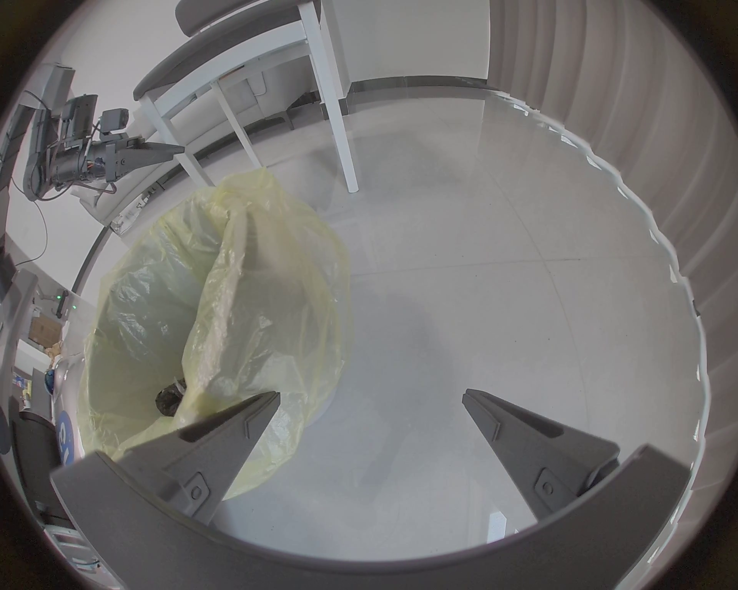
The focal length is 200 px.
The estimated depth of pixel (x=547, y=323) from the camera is 0.255 m.
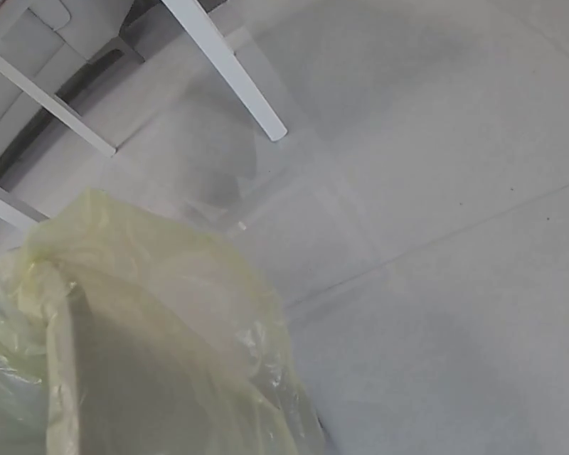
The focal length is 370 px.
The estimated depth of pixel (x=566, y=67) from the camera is 0.349 m.
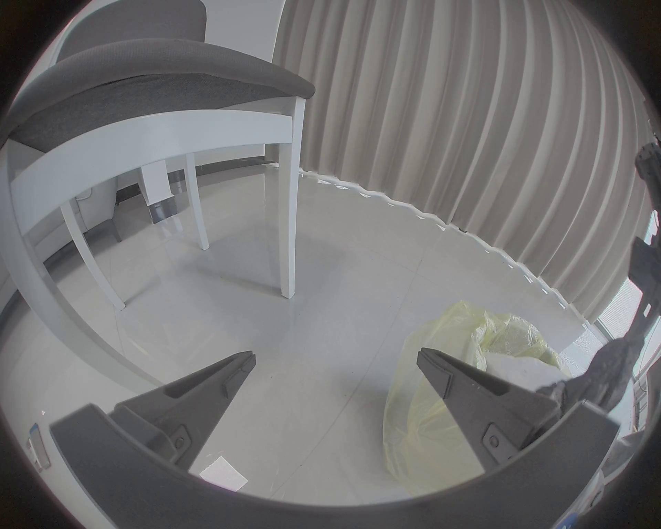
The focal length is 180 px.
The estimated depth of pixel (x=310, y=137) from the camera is 1.336 m.
